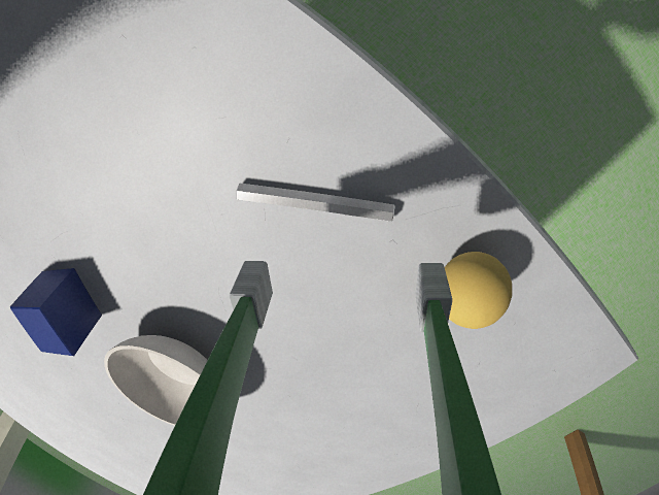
**At what distance from the camera does the bowl @ (154, 373) appear?
A: 27.9 cm B: 74.5 cm C: 45.6 cm D: 121.7 cm**
A

**please estimate depth for the cube @ (57, 311)
A: 9.8 cm B: 21.1 cm**
B

**What is the true 3D distance from the cube @ (57, 311) to the spot at pixel (420, 217)?
A: 10.7 cm B: 16.3 cm C: 24.8 cm**
C

